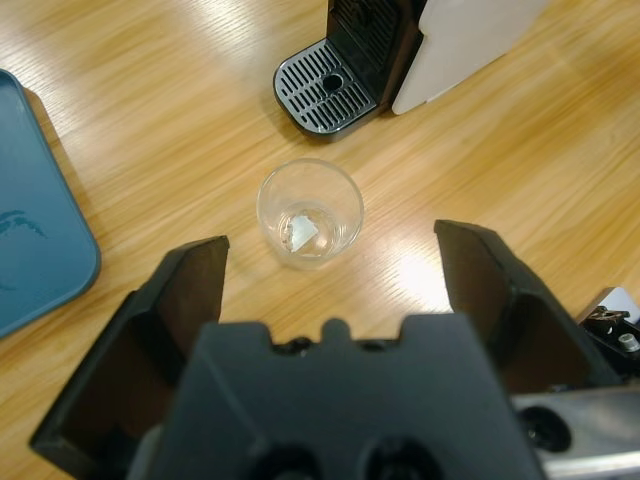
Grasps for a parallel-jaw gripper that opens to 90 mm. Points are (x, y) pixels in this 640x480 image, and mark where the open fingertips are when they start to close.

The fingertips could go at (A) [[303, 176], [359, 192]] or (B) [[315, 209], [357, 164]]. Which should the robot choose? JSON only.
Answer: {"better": "B", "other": "finger_hits_object"}

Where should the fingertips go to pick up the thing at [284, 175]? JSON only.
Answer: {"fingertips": [[314, 203], [323, 158]]}

